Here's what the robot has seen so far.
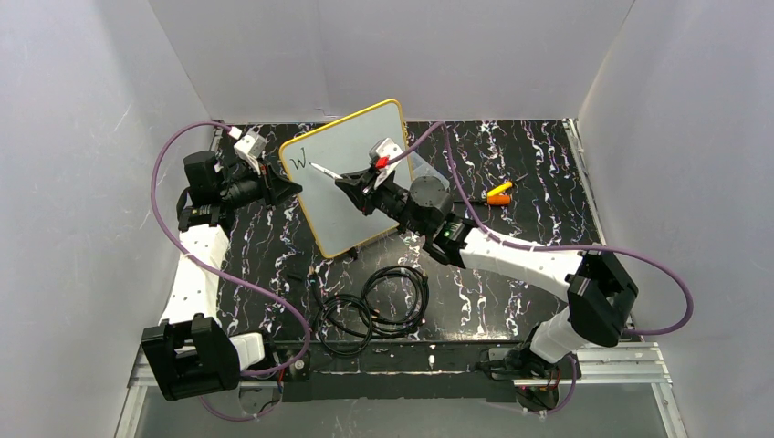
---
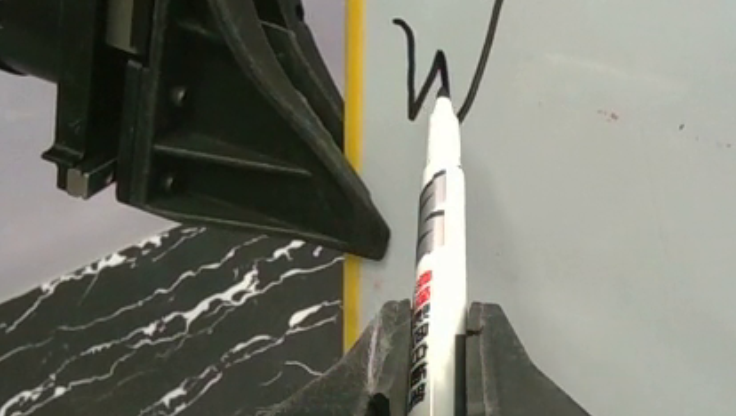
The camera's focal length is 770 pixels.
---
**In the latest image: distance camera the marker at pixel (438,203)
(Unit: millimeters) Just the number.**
163

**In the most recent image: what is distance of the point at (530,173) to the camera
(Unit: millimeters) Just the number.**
223

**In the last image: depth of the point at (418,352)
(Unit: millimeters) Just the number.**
119

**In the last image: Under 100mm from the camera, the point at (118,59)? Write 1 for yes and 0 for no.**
0

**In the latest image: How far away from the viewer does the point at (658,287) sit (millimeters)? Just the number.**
212

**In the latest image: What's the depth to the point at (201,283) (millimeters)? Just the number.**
600

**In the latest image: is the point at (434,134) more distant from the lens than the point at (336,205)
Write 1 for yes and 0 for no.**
0

